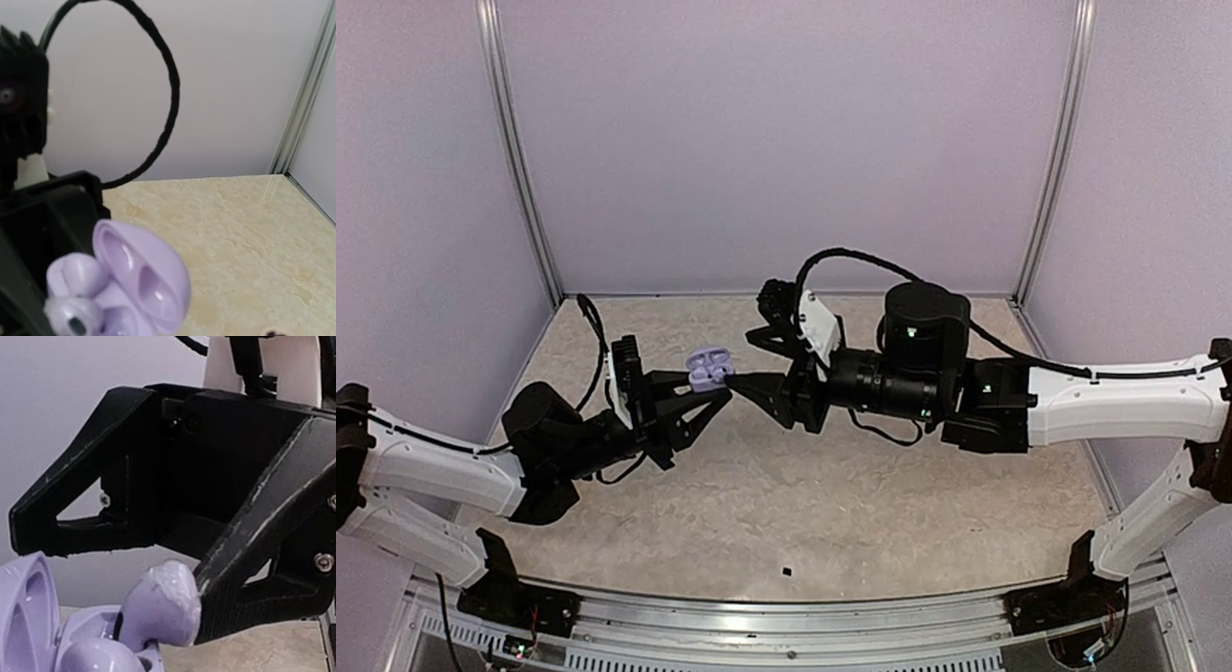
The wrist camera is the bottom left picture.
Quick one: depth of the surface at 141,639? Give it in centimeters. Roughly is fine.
8 cm
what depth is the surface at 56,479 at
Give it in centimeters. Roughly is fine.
13 cm
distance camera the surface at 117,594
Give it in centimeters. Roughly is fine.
85 cm
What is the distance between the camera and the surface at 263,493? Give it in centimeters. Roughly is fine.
11 cm
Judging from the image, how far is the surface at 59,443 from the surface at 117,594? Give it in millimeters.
326 mm
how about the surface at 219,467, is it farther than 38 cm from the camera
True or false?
false
